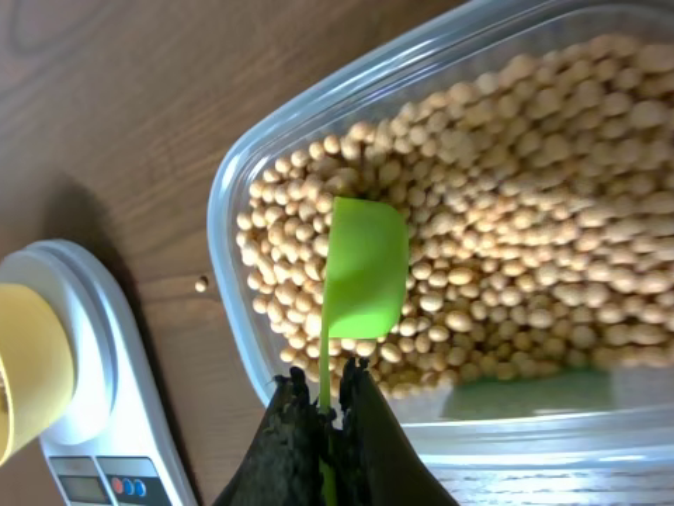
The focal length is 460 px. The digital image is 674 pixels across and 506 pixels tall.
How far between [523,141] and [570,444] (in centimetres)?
8.3

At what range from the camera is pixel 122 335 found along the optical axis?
28.8 centimetres

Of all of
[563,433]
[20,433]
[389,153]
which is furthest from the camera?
[20,433]

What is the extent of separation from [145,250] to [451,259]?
0.717 feet

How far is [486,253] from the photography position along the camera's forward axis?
0.477 feet

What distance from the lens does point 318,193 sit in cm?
15.7

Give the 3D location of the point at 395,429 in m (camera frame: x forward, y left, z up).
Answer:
(0.070, -0.009, -0.027)

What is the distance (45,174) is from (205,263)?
176 mm

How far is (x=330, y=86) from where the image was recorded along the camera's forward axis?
5.23 inches

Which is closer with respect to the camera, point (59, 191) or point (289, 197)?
point (289, 197)

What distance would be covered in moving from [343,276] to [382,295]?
0.49 inches

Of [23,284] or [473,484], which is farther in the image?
[23,284]

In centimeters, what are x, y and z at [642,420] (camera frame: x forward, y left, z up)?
(11.4, -7.4, -4.1)

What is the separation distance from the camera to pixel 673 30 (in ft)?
0.346

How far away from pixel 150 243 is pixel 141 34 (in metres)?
0.129

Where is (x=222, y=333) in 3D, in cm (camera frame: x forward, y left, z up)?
(27.2, 6.9, -4.9)

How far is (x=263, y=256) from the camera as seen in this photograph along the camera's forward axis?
0.166m

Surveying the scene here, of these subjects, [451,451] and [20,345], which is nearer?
[451,451]

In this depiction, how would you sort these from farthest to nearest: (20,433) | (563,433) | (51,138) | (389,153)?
(51,138) > (20,433) > (389,153) > (563,433)

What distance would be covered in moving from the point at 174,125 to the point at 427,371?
0.203 meters

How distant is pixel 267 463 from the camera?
6.3 cm

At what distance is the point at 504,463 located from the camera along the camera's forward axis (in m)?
0.128

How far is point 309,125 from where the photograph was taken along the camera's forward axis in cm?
14.5
